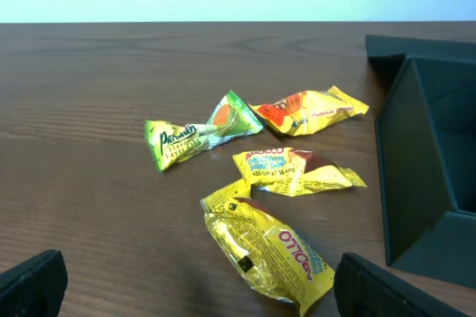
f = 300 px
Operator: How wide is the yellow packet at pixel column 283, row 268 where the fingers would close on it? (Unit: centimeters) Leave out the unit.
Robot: 5.0
